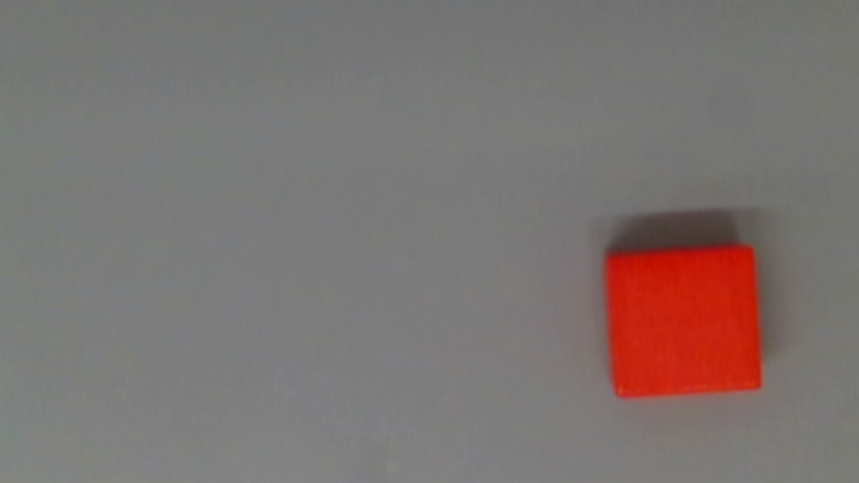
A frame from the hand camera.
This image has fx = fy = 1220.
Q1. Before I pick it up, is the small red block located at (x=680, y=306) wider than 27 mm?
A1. Yes

